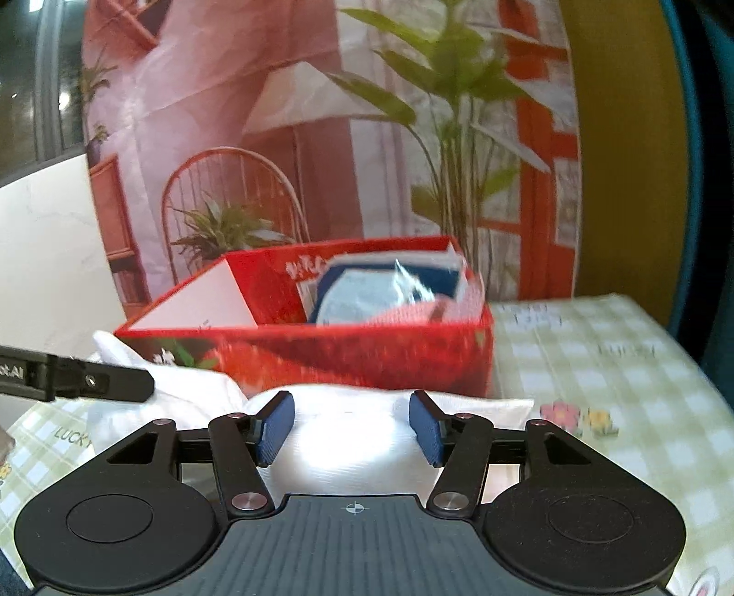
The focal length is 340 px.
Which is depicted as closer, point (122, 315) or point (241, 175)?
point (241, 175)

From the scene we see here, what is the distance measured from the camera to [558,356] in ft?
1.15

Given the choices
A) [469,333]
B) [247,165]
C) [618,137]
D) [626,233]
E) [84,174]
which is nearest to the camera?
[469,333]

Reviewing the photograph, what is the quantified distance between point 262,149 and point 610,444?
2.299ft

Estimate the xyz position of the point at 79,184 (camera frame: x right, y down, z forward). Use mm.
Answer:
(-941, -468, 834)

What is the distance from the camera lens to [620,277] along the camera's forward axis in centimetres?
48.4

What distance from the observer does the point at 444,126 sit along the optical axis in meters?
0.48

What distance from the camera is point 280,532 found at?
49 mm

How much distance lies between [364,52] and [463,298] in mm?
485

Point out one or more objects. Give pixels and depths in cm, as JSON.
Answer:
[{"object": "box", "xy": [348, 353], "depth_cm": 21.2}]

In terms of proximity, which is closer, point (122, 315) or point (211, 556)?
point (211, 556)

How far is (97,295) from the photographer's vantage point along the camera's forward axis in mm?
985

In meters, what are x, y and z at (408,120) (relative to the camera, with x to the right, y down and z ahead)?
(0.096, -0.329, 0.491)

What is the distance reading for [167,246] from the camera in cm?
78.2

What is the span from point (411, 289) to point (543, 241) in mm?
357

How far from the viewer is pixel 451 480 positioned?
0.207 feet

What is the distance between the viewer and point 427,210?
55.5 cm

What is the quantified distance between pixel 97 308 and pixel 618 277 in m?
1.50
